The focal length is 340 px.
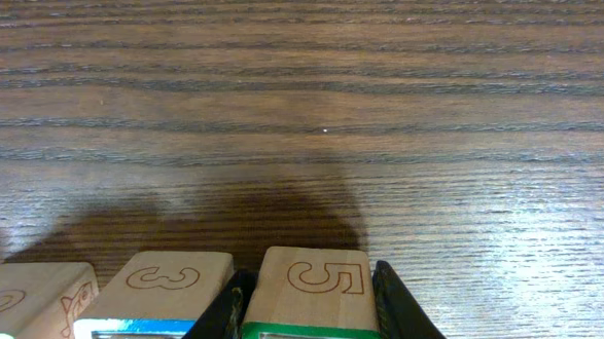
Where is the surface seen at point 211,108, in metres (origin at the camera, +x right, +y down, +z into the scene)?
(-0.025, -0.017, 0.092)

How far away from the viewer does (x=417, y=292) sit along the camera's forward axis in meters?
0.11

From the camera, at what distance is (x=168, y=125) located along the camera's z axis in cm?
9.4

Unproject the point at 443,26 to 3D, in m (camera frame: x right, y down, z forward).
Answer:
(0.037, -0.037, 0.086)

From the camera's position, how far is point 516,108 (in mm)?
91

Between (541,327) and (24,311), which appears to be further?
(541,327)

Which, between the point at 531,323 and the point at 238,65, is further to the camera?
the point at 531,323

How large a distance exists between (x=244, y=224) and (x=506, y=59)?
0.09m

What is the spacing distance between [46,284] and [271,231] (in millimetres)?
65

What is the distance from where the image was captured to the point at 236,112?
92 mm

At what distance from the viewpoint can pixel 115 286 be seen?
0.09 m

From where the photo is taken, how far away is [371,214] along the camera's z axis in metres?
0.10

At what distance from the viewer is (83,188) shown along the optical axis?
0.325 feet

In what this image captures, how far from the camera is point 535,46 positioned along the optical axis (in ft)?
0.28

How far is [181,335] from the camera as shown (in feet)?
0.25

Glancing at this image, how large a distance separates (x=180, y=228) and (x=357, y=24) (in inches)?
3.04

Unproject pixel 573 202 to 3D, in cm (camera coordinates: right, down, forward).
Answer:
(8.1, 1.0, 9.8)

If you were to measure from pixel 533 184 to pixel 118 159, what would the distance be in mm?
121

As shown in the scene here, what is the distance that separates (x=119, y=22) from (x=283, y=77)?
0.04m

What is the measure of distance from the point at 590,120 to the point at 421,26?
5.5cm

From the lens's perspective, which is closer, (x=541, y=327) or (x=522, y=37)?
(x=522, y=37)
